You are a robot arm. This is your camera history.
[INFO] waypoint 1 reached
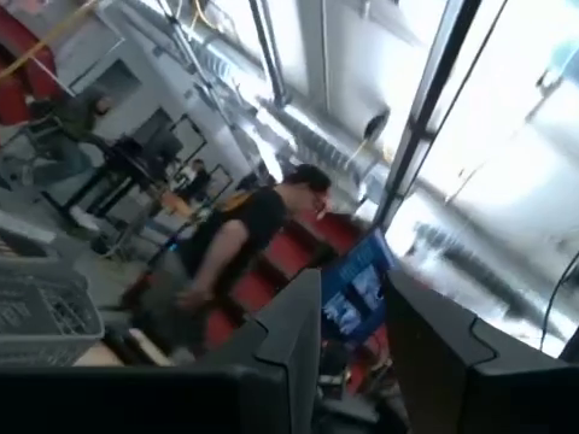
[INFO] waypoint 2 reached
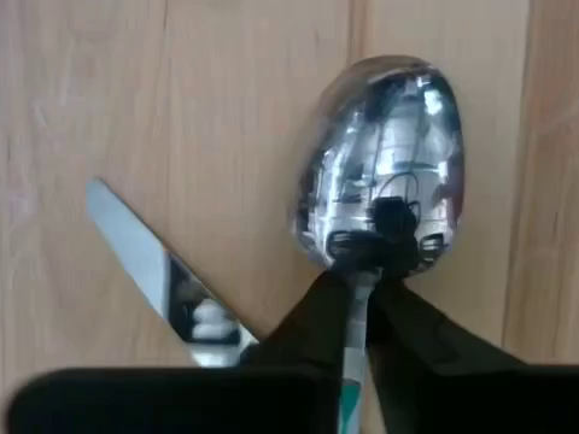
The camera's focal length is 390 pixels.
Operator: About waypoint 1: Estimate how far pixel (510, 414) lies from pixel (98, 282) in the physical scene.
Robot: 3.94 m
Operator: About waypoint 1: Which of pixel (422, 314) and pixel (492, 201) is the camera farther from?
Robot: pixel (492, 201)
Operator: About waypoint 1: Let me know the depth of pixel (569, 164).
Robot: 2.70 m
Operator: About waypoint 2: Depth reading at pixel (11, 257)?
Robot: 0.10 m
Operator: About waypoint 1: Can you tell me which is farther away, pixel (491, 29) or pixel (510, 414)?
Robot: pixel (491, 29)
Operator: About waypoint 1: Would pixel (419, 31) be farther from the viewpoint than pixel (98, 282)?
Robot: nope
